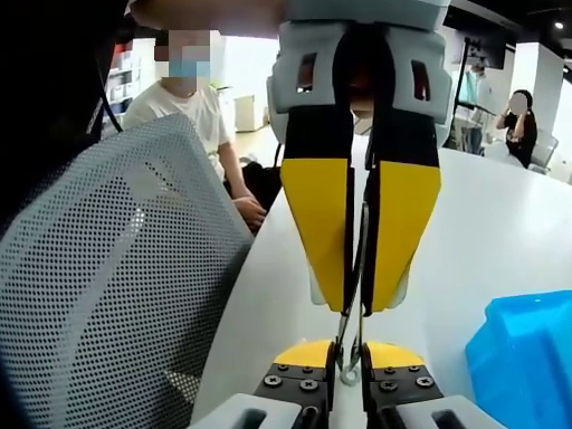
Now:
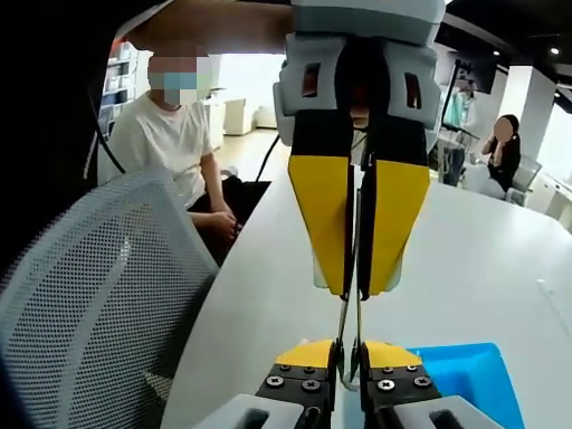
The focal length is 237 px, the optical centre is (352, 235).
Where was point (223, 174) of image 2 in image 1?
[243, 162]
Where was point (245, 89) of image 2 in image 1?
[253, 86]
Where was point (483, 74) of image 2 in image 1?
[493, 50]
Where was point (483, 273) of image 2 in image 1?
[534, 234]
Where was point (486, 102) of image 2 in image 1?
[499, 78]
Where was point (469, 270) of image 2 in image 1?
[522, 231]
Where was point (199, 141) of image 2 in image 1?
[215, 129]
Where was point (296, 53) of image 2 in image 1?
moved
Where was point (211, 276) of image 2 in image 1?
[245, 248]
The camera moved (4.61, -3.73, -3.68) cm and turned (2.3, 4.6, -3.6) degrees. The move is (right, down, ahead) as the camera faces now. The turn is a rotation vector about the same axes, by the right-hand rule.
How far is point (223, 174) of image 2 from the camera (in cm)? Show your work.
Same point in image 1: (243, 162)
Lens distortion: too large to triangulate
Depth by eye ≈ 89.1 cm
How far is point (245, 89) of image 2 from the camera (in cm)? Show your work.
Same point in image 1: (253, 86)
Lens distortion: too large to triangulate
Depth by eye ≈ 336.5 cm
